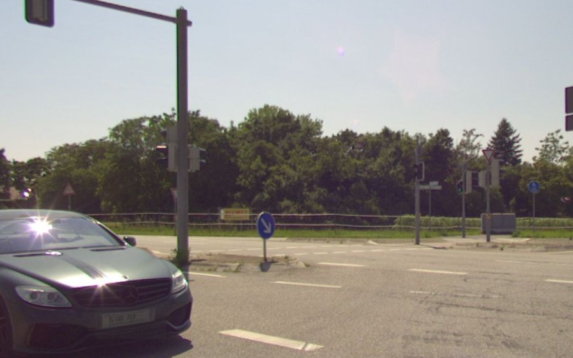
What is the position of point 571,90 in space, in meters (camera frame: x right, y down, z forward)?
(10.88, -3.28, 23.35)

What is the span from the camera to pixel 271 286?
11303 millimetres

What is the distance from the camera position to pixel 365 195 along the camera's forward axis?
241 feet

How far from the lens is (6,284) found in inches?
281

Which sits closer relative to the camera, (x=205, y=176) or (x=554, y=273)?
(x=554, y=273)

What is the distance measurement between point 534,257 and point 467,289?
738 centimetres

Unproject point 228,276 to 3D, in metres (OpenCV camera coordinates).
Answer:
(-1.14, 1.91, 13.05)

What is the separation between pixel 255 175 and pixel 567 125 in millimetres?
51217

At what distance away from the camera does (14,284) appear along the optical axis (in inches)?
282

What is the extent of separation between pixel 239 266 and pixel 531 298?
6.73m

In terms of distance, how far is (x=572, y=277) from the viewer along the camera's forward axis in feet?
36.7

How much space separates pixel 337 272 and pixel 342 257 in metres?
4.24

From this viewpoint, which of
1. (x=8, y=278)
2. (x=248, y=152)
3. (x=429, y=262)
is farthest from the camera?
(x=248, y=152)

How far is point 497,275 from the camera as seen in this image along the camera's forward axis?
11.7 metres

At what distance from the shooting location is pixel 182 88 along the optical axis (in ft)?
55.4

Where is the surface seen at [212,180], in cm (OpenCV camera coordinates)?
(-897, 19, 8175)

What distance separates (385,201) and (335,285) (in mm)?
63673

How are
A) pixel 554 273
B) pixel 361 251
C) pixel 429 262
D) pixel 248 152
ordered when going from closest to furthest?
pixel 554 273, pixel 429 262, pixel 361 251, pixel 248 152

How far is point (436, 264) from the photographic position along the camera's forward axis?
14.2 metres

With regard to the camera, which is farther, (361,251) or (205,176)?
(205,176)

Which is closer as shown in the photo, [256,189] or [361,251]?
[361,251]

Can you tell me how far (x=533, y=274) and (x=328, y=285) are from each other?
415 centimetres

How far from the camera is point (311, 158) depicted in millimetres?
77712
